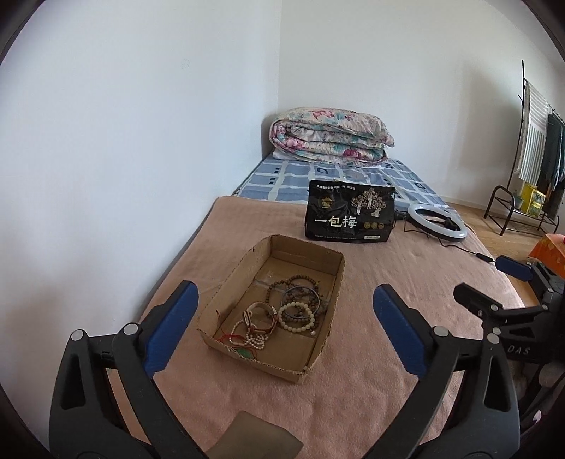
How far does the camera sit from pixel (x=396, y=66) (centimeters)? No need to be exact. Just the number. 121
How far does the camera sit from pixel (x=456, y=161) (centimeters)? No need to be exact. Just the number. 148
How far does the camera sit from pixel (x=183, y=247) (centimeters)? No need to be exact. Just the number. 51
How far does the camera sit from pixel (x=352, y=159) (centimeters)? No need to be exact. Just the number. 121
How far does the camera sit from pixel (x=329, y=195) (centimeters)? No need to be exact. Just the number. 53
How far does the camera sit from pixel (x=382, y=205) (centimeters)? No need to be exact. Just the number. 53
